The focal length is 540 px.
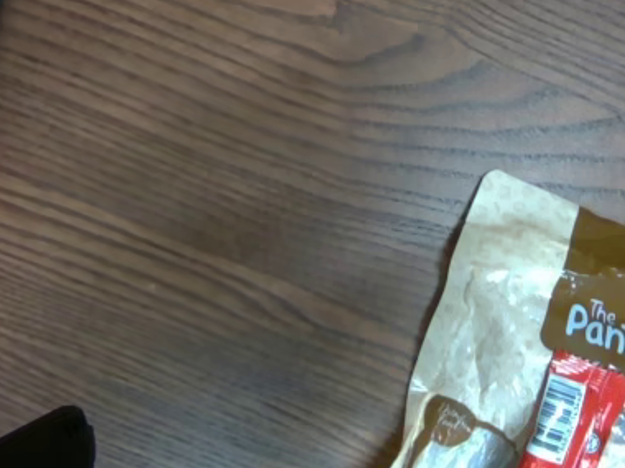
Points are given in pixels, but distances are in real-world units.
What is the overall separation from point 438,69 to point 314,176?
7.0 cm

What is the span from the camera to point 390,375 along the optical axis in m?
0.237

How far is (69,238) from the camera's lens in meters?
0.248

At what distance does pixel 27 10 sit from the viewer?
0.244m

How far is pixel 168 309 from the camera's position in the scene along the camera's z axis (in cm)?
24.5

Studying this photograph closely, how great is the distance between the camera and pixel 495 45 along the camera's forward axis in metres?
0.225

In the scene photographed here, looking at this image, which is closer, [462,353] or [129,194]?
[462,353]

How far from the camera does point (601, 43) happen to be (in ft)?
0.722

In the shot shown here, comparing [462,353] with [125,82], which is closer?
[462,353]

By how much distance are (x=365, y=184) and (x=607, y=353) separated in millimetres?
121

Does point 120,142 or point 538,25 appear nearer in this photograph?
point 538,25

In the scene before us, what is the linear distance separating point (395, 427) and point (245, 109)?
0.157 meters

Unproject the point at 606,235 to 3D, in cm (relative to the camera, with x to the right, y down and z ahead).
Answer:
(12.6, 0.1, 21.7)

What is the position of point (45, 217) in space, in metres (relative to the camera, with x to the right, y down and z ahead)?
(-0.117, -0.007, 0.248)

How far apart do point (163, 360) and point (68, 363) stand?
44 millimetres

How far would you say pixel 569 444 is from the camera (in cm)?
19.6

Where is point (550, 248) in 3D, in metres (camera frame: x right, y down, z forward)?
(0.099, 0.006, 0.214)

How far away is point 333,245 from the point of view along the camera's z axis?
0.775ft

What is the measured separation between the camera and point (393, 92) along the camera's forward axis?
0.230 metres

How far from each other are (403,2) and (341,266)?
11.7 cm

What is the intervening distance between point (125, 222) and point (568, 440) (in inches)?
8.11
